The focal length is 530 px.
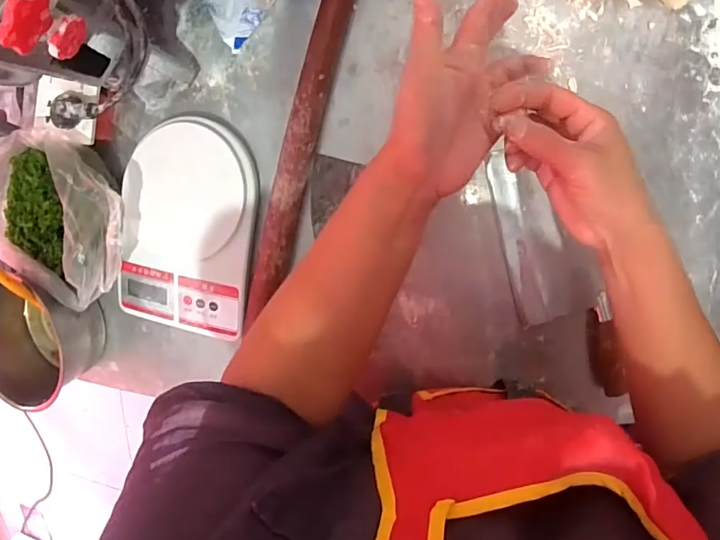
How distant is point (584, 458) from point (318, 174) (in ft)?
1.239

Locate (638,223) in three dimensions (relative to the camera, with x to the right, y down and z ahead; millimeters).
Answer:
(177, -25, 301)

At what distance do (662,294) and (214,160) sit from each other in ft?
1.344

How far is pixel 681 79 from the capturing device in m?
0.463

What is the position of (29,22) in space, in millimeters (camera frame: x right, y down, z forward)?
(-180, -119, 214)

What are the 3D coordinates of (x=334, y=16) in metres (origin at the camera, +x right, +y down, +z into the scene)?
(-0.028, -0.240, 0.460)

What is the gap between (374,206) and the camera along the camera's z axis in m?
0.319

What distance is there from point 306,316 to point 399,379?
10.92 inches

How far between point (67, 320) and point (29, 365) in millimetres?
127

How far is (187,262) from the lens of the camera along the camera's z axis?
1.697 feet

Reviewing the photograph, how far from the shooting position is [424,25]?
277mm

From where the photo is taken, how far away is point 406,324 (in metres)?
0.537

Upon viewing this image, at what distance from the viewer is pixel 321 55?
0.471m

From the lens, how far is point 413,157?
306mm

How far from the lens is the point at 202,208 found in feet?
1.646

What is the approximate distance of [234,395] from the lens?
0.323 metres
